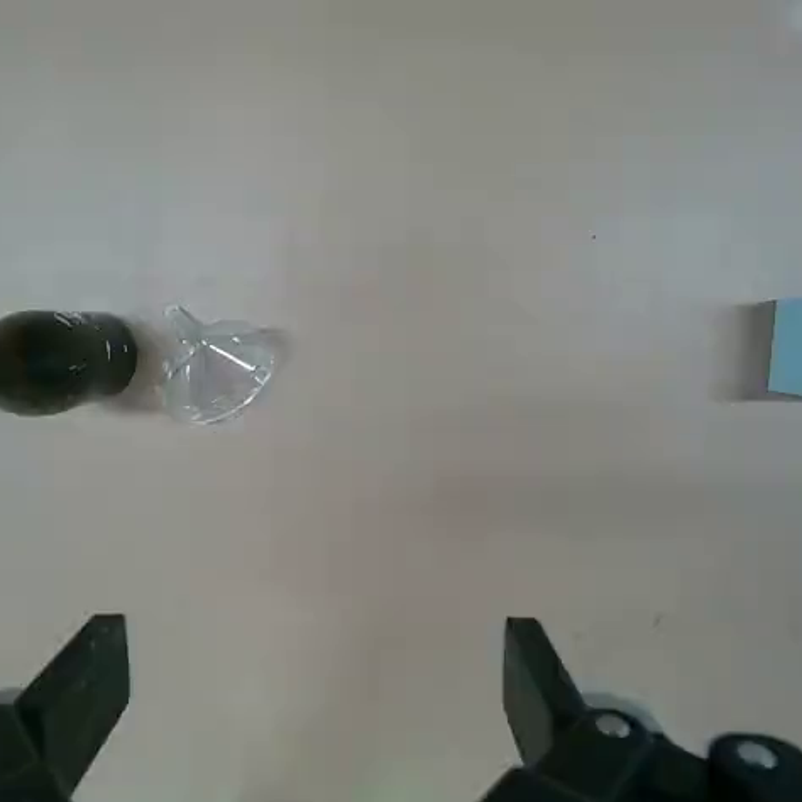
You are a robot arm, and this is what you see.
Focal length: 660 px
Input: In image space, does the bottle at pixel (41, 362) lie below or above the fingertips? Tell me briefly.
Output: In the picture, the bottle at pixel (41, 362) is above the fingertips.
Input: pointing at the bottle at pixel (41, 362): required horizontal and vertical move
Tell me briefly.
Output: Roughly 23.2 cm left and 4.7 cm up.
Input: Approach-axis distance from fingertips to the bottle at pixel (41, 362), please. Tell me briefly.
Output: It's 33.7 cm.
